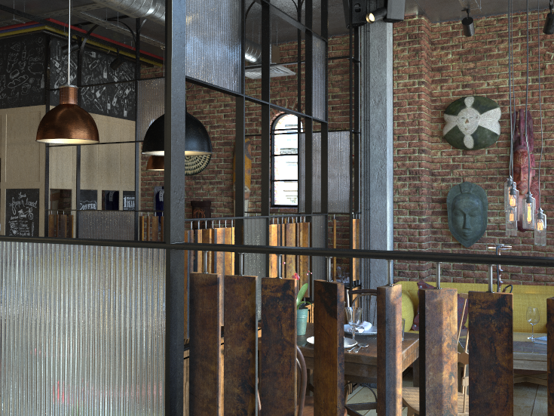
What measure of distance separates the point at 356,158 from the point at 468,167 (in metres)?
1.65

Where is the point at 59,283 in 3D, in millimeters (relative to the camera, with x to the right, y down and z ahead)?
(-452, 159, 1344)

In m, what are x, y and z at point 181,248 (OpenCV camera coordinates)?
(-0.18, 0.08, 1.21)

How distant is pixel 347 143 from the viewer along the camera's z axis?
17.9 feet

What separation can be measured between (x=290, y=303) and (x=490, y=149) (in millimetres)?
5991

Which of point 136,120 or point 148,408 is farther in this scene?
point 136,120

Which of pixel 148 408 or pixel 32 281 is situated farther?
pixel 32 281

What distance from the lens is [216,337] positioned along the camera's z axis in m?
1.21

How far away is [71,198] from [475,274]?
13.8 ft

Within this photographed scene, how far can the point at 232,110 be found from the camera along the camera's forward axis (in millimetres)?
7805

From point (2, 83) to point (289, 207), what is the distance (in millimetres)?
3488

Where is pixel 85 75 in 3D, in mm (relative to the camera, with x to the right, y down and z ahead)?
(-2166, -1499, 7289)

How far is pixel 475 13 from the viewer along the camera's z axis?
21.9ft

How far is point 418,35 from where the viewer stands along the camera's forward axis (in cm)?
662

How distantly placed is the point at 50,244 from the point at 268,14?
113 inches

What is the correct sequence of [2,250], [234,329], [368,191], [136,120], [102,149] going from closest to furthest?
[234,329] → [2,250] → [368,191] → [136,120] → [102,149]

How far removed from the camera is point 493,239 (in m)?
6.74

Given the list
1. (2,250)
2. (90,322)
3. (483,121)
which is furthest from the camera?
(483,121)

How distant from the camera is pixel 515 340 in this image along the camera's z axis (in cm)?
518

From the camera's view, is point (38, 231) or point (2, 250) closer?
point (2, 250)

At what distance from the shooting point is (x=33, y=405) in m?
1.37

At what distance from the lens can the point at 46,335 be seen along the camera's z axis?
1358 millimetres

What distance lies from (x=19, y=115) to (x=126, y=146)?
152 centimetres
